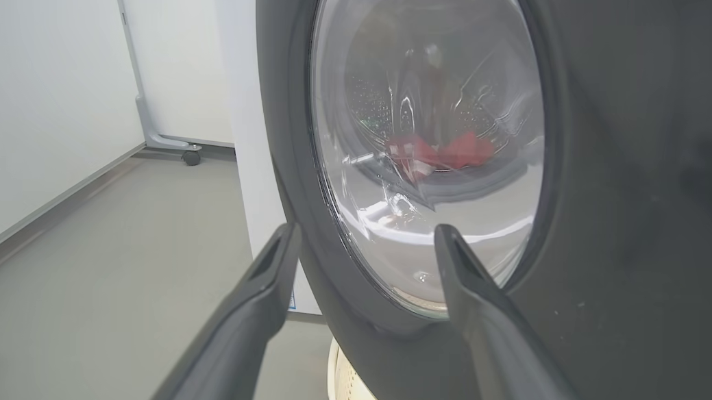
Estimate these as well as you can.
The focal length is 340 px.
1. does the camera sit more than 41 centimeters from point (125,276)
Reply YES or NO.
YES
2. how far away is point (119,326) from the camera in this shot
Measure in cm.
Roughly 61.0 centimeters.
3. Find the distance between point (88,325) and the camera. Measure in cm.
The camera is 60.3 centimeters from point (88,325).
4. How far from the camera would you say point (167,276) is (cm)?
That's 71.7 centimeters.
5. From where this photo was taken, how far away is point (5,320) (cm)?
I'd say 59.7 centimeters.
